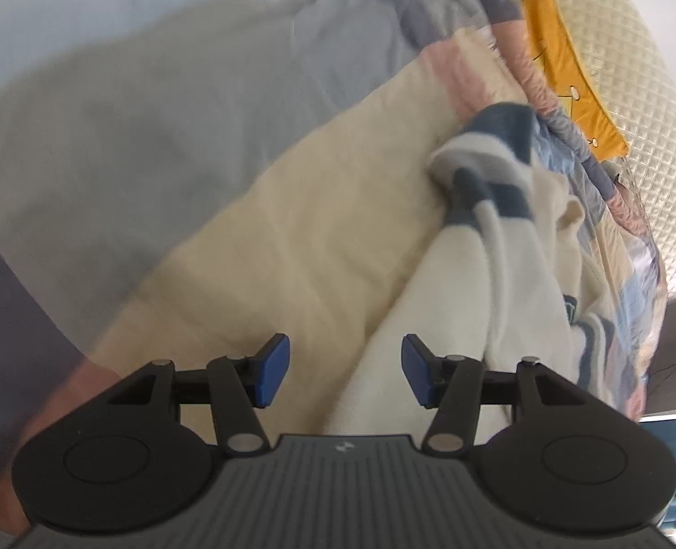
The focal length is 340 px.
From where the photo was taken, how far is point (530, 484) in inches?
1.73

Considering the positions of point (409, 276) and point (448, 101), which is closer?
point (409, 276)

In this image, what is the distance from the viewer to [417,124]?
32.9 centimetres

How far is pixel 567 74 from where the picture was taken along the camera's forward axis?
2.383 ft

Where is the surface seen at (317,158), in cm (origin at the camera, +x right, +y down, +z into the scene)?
(-1.6, -8.7, 24.5)

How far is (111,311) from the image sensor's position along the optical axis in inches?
5.48

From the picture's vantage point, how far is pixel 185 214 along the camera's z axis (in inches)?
6.43

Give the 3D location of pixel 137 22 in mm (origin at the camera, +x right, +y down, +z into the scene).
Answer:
(-150, -183, 163)

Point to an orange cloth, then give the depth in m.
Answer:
(570, 68), 0.722 m

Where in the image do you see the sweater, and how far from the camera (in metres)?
(483,250), 0.263 metres

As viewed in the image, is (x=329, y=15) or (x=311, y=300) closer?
(x=311, y=300)

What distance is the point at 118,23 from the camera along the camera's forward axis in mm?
155

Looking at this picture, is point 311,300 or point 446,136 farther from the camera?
point 446,136

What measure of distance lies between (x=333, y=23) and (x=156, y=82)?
21.3cm

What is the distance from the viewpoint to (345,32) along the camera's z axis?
287 millimetres

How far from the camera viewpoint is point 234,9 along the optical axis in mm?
207

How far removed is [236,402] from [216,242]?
11.3cm

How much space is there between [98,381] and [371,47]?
14.97 inches

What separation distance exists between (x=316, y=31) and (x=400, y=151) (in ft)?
0.48
